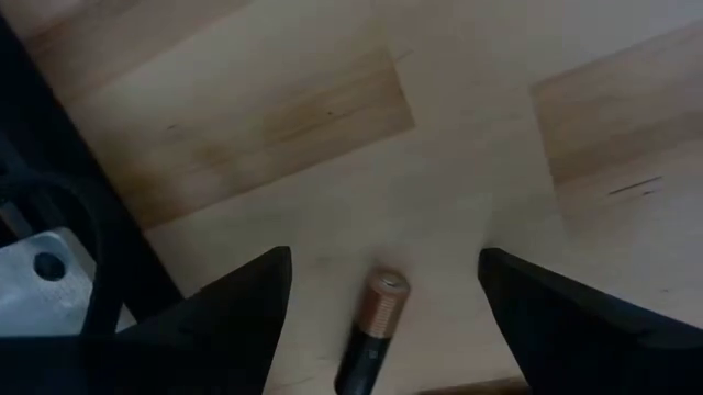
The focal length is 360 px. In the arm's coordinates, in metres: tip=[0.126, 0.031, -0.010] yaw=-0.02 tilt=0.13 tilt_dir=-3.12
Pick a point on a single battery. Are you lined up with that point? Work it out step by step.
Single battery: at (374, 330)
Going straight down, the gripper lands at: (387, 261)
Gap right in the picture ≈ -0.004 m
Gap up in the picture ≈ -0.025 m
Picture right, in the arm's axes = (cos(yaw), sin(yaw)) = (cos(-0.02), sin(-0.02)) = (1.000, -0.020)
Picture up, in the arm's axes = (-sin(yaw), cos(yaw)) = (0.020, 1.000)
Move = gap right * picture right + gap up * picture up = -0.004 * (1.000, -0.020) + (-0.025) * (0.020, 1.000) = (-0.005, -0.025) m
New position = tip + move = (0.126, 0.031) + (-0.005, -0.025) = (0.121, 0.006) m
Distance to move = sqrt((-0.005)^2 + (-0.025)^2) = 0.025 m
Lined up (within 0.02 m)? 0.025 >= 0.02, so no
